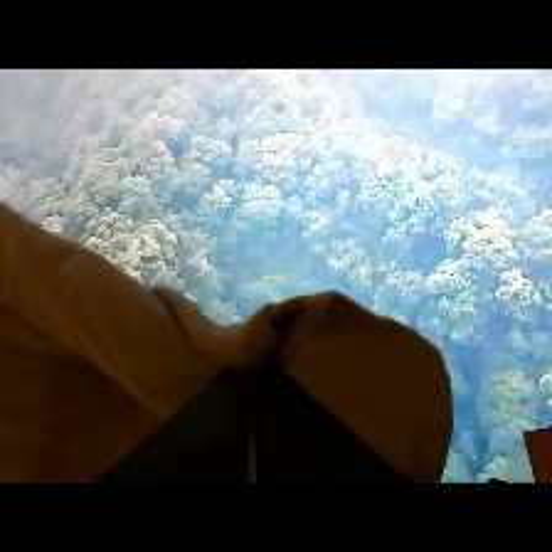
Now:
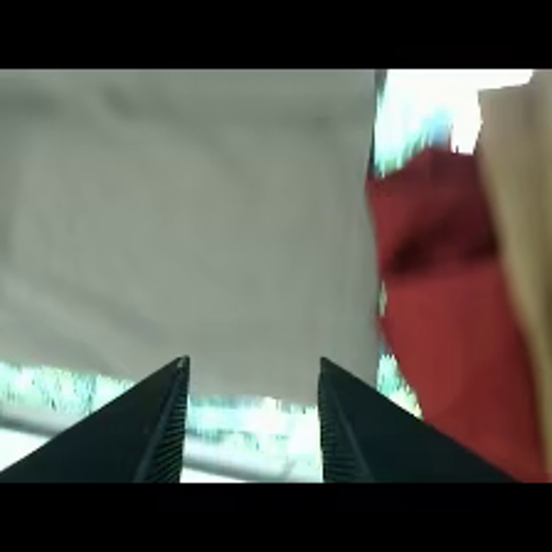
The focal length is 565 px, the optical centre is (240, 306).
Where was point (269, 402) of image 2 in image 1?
out of view
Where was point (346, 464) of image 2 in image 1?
on the gripper
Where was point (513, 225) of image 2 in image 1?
out of view
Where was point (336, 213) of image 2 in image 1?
out of view
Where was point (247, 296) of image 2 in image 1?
out of view
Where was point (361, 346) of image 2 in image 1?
out of view
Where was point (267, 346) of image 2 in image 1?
out of view
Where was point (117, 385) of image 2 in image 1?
out of view
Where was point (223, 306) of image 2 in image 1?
out of view
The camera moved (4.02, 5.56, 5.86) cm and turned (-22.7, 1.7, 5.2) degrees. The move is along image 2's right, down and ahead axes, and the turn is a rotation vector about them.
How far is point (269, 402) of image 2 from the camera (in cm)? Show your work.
Match in image 1: out of view, so can't triangulate
Depth: about 37.6 cm
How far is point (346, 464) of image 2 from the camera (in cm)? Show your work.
Match in image 1: it moves with the camera, so can't triangulate
Depth: about 13.5 cm
